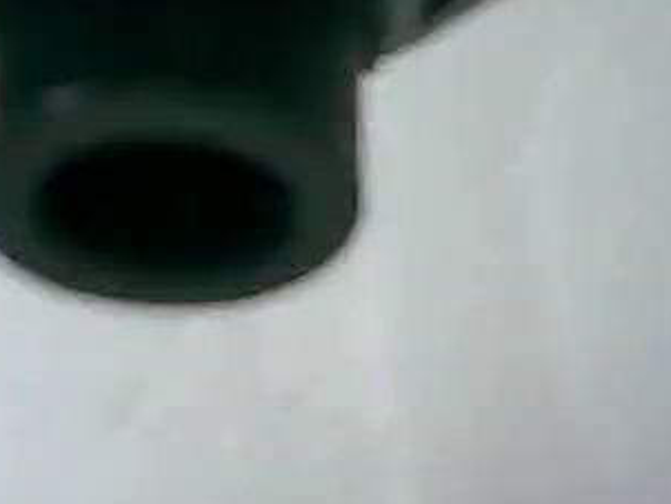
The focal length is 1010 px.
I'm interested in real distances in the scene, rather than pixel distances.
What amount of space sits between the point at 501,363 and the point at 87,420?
0.286ft

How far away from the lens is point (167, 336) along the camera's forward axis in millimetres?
206

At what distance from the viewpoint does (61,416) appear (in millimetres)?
207

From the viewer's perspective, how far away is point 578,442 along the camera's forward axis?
215 mm

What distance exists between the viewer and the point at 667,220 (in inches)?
8.19

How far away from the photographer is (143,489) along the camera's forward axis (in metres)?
0.211

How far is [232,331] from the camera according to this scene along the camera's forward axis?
8.13 inches

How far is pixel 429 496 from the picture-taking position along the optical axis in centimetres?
21.5

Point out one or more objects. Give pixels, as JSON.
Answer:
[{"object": "held sleeve", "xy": [165, 200]}]

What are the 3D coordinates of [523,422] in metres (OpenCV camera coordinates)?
(0.039, 0.036, 0.214)

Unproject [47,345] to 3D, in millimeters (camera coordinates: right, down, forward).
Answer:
(-60, 19, 205)

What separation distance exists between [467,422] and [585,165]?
57 mm

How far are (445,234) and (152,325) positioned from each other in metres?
0.063

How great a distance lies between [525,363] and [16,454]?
4.28 inches

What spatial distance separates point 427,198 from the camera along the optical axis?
0.204 meters
